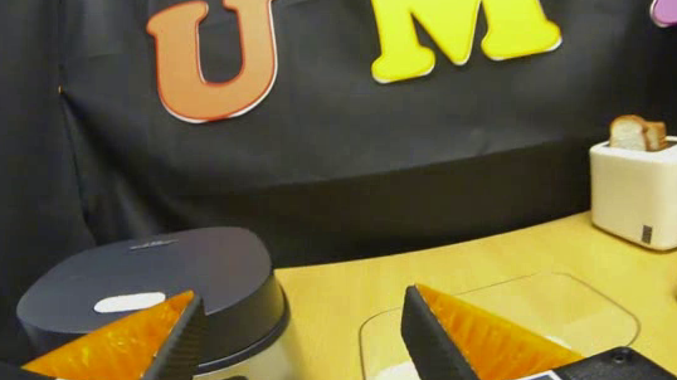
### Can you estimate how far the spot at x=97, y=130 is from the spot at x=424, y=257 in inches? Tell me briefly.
Close to 28.3 in.

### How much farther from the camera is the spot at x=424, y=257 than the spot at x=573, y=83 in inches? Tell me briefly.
5.0 in more distance.

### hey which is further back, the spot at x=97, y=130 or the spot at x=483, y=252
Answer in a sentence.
The more distant is the spot at x=97, y=130.

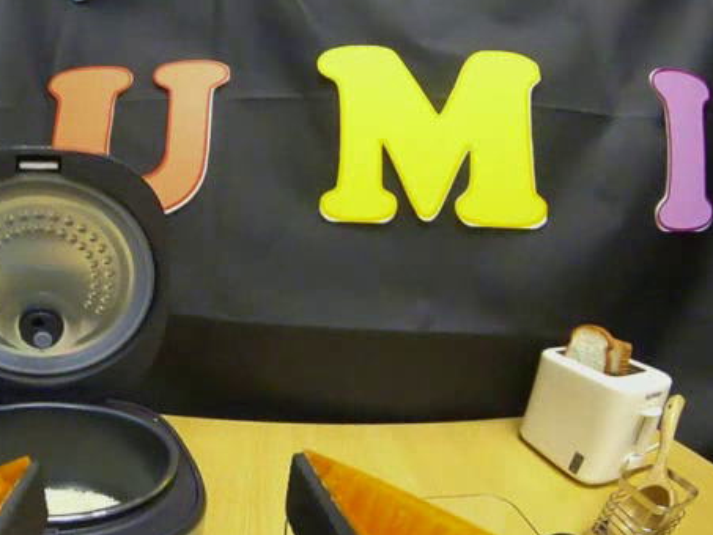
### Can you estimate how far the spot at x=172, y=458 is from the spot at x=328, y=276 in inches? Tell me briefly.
Close to 16.3 in.

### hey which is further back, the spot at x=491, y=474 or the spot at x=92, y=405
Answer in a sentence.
The more distant is the spot at x=491, y=474.

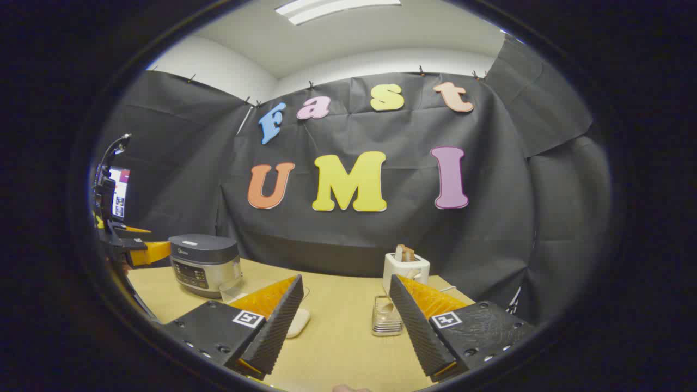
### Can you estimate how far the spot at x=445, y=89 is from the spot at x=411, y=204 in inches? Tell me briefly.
Close to 35.5 in.

